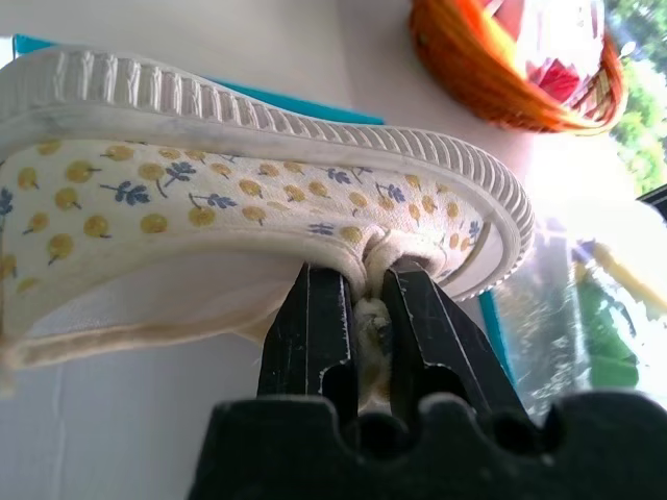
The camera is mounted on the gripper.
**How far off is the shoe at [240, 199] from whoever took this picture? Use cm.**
Depth: 9 cm.

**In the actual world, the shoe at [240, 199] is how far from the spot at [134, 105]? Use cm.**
Just about 3 cm.

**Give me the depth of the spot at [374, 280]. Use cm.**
It's about 9 cm away.

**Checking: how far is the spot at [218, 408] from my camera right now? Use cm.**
Maybe 6 cm.

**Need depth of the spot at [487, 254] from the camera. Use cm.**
14 cm or so.

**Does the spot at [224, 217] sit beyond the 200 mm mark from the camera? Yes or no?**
No

